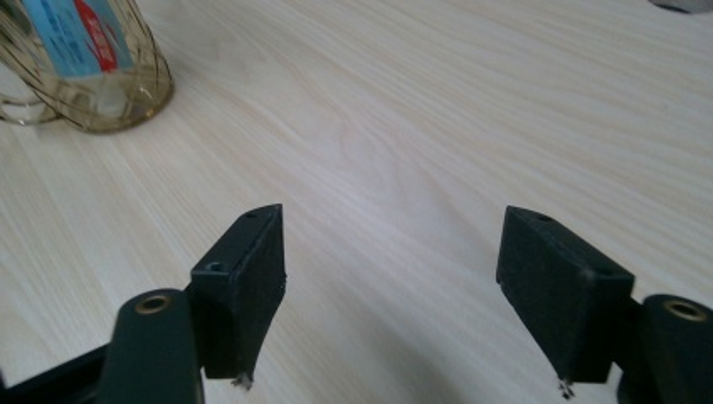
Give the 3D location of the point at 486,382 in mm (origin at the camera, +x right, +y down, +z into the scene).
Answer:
(49, 67, 135)

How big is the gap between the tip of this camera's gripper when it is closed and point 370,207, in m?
0.070

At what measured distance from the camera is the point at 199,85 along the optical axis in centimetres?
24.8

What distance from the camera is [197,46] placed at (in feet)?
0.903

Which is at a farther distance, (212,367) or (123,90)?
(123,90)

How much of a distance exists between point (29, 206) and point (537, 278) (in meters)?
0.247

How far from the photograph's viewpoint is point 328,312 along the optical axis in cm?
15.4

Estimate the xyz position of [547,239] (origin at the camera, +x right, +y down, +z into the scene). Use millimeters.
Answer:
(42, 8, 80)

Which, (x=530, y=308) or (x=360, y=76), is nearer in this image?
(x=530, y=308)

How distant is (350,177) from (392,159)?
26 mm

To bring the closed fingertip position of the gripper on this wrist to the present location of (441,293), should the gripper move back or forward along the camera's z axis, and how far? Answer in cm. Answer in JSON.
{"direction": "forward", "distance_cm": 4.3}

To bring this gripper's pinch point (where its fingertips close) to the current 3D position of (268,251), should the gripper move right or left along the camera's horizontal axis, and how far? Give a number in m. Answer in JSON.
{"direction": "left", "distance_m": 0.030}

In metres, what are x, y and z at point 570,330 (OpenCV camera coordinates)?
(0.043, 0.026, 0.072)

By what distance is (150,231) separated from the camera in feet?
0.600

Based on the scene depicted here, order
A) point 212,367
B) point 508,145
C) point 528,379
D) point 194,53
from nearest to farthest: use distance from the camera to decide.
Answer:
point 212,367 < point 528,379 < point 508,145 < point 194,53

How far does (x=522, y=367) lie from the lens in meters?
0.138

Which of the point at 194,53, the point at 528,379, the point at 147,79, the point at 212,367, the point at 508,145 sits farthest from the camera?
the point at 194,53

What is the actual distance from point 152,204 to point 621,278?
0.201m

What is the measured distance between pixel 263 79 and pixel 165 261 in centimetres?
13.6

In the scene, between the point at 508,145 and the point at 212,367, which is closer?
the point at 212,367

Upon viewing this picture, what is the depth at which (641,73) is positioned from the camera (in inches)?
8.91

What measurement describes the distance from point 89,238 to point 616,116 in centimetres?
29.1

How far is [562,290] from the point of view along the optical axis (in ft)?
0.245

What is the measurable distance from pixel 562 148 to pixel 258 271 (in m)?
0.182

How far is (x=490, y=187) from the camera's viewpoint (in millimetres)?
185

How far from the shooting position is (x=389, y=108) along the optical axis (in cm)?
22.2

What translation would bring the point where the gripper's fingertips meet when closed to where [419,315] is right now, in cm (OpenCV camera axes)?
(1.7, 4.0, 3.8)
